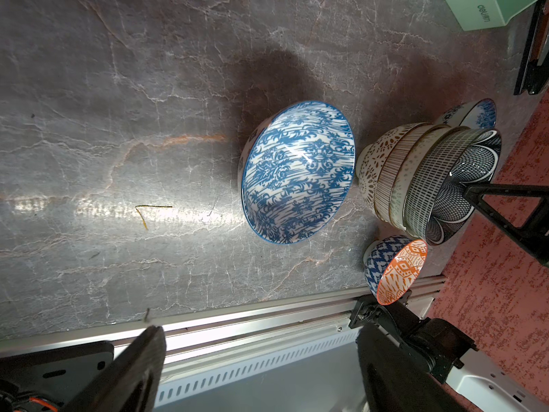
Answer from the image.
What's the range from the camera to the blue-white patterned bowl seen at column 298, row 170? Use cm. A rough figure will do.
I'd say 25cm.
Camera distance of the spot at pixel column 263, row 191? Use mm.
234mm or so.
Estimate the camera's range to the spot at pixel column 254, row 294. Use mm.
The depth is 307mm.
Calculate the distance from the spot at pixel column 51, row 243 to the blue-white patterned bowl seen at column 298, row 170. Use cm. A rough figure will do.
Estimated: 22cm.
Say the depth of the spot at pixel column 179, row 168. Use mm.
The spot at pixel column 179, row 168 sits about 195mm away.
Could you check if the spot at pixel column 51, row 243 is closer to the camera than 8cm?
No
